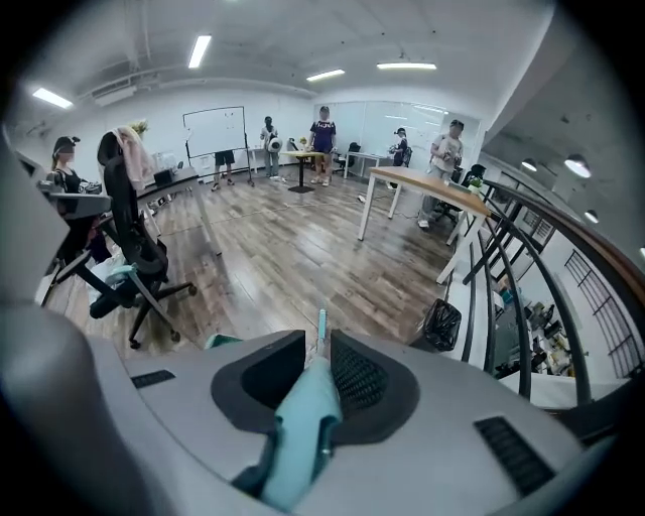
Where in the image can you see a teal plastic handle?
(303, 424)

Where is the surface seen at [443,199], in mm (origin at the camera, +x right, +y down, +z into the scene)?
(894, -415, 897)

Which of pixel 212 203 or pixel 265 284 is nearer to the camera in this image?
pixel 265 284

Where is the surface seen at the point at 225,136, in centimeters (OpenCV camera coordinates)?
(-195.4, -242.8, 231.1)

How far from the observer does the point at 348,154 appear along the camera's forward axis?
3.665 m

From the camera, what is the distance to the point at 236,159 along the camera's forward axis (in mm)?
3818

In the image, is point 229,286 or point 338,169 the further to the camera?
point 338,169

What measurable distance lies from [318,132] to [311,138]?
218mm

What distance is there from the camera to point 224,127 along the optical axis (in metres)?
2.188

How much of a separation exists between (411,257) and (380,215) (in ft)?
3.219

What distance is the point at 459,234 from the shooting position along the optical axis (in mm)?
1867

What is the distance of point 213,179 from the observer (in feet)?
11.662

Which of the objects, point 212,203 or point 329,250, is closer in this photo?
point 329,250

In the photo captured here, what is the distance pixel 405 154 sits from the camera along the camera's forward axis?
3.035m

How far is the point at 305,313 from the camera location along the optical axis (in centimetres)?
96.1

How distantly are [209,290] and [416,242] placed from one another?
222.0 centimetres

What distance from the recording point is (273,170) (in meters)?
3.725

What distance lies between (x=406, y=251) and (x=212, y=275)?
6.328 feet
